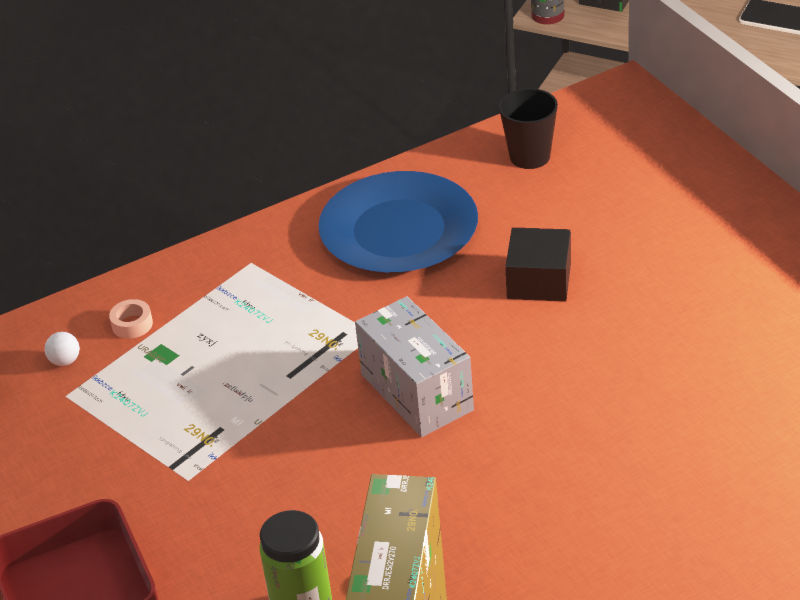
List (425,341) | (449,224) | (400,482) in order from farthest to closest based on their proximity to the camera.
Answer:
(449,224), (425,341), (400,482)

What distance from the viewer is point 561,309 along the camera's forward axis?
2.155 m

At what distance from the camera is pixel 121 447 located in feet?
6.692

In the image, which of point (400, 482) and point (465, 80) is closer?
point (400, 482)

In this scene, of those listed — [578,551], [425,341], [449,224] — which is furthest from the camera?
[449,224]

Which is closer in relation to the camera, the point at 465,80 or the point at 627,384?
the point at 627,384

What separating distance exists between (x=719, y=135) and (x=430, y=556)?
93.0 centimetres

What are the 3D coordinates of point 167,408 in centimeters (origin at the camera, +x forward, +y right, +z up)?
(208.0, -26.3, -12.3)

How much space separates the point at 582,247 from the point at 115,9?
229.5cm

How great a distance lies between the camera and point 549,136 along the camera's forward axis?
2332mm

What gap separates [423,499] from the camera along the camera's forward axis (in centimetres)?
165.9

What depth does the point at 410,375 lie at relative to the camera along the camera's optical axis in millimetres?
1971

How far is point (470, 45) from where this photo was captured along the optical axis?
4.043 metres

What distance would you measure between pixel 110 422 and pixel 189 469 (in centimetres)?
12.5

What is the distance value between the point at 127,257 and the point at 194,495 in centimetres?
166.2

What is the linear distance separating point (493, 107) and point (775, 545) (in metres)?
2.111

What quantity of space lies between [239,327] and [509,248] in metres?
0.332

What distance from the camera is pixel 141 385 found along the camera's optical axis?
2112mm

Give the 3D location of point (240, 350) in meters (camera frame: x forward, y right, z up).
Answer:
(2.143, -0.186, -0.059)

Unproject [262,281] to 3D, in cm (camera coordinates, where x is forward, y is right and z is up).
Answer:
(223.3, -16.7, 2.2)

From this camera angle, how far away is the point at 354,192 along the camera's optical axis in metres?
2.328

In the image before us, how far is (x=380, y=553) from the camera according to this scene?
1.615 m
